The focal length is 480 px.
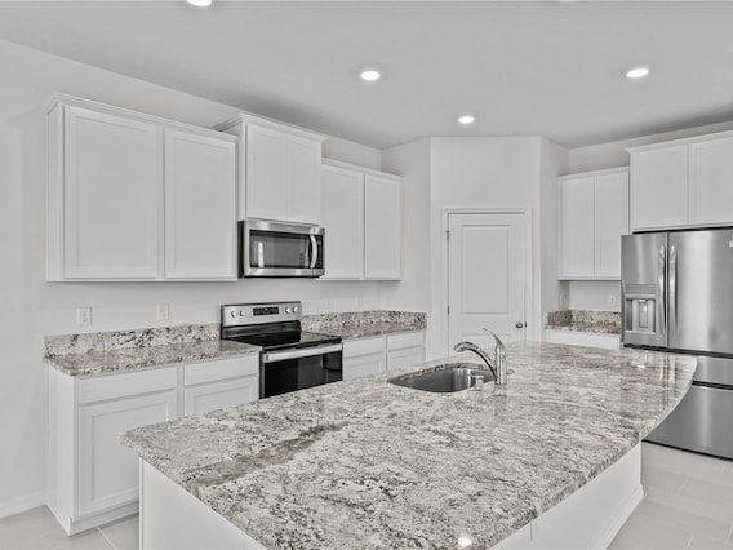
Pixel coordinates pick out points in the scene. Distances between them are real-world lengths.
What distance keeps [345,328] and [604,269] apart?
2509mm

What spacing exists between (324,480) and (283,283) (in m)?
3.12

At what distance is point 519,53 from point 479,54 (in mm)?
236

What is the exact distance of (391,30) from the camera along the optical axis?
8.59ft

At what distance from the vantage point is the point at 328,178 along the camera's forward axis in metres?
4.21

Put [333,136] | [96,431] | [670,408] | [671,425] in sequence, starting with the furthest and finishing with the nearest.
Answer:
1. [333,136]
2. [671,425]
3. [96,431]
4. [670,408]

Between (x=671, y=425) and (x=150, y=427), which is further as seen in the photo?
(x=671, y=425)

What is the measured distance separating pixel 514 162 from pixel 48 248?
383cm

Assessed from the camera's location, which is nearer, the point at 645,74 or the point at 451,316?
the point at 645,74

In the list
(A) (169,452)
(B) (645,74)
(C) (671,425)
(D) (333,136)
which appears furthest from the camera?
(D) (333,136)

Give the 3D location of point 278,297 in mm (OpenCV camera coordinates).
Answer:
(-748, 192, 4106)

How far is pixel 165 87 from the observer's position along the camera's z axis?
339 centimetres

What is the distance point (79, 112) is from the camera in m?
2.74

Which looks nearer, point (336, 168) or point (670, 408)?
point (670, 408)

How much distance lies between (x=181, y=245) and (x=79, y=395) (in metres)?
1.08

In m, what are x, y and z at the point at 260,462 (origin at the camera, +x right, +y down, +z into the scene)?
(-0.27, 0.48, 1.23)

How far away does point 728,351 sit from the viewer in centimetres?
352

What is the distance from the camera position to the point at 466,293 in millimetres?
4650

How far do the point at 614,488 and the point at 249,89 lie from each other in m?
3.30

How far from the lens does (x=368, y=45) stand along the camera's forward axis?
9.20 ft

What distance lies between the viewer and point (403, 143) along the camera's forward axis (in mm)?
4883

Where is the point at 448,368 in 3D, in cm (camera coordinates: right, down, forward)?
(42, 47, 244)

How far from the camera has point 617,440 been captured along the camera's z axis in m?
1.38
